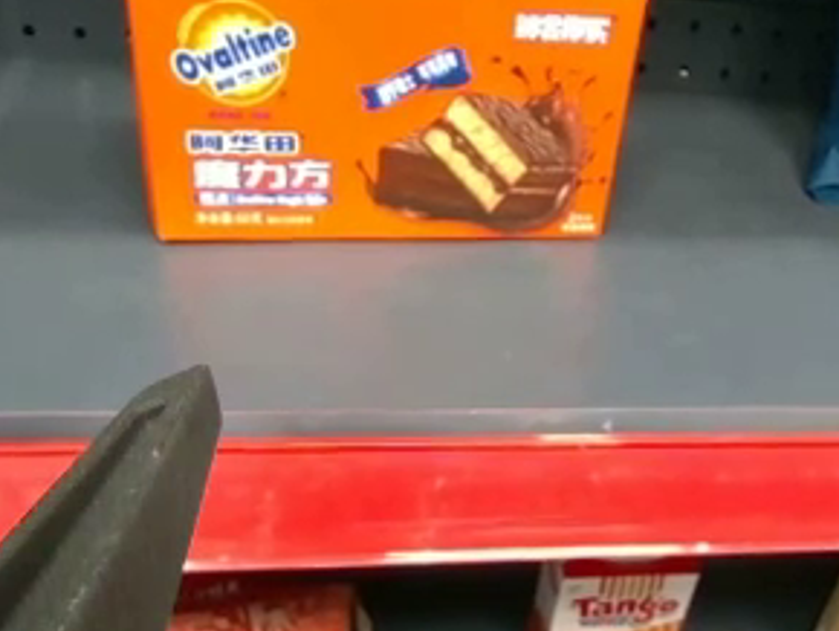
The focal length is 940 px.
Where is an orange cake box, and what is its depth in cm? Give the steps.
Location: (386, 82)
Edges: (137, 82), (632, 82)
Apparent size = 632 - 137 = 495 px
Physical size ≈ 17.2 cm
Distance = focal length * physical size / apparent size = 940 * 17.2 / 495 = 32.7 cm
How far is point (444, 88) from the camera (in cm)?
33.0
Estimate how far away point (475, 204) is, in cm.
36.4
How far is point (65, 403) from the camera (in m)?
0.271
